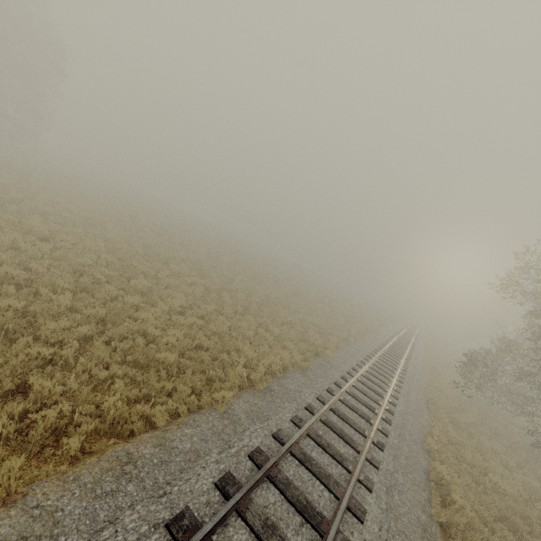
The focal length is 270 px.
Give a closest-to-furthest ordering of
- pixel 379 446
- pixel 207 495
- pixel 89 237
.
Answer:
pixel 207 495, pixel 379 446, pixel 89 237

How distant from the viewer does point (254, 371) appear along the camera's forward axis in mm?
10258

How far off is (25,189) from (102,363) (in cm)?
1962

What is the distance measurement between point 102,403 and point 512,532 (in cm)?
1287

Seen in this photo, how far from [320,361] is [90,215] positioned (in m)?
19.0

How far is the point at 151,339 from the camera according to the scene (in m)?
9.39

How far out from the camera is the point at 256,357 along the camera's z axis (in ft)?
35.2

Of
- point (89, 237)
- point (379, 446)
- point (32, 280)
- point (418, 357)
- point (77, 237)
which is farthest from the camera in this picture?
point (418, 357)

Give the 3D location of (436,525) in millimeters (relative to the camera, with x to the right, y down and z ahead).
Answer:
(4342, 6662, 7070)

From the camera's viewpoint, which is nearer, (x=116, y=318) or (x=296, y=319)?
(x=116, y=318)

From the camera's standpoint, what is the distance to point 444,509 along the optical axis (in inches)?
294

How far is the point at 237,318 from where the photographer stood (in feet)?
49.0

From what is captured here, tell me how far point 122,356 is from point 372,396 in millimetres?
10190

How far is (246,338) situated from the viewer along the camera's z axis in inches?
493

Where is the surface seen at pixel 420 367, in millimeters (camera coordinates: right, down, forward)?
(12836, 8280, 23141)

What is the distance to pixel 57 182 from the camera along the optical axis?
88.7ft

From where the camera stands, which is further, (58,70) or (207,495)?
(58,70)

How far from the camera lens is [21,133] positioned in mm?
32562

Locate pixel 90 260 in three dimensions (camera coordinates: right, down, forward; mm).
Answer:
(-8038, -433, 12047)

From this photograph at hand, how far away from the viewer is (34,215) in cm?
1405
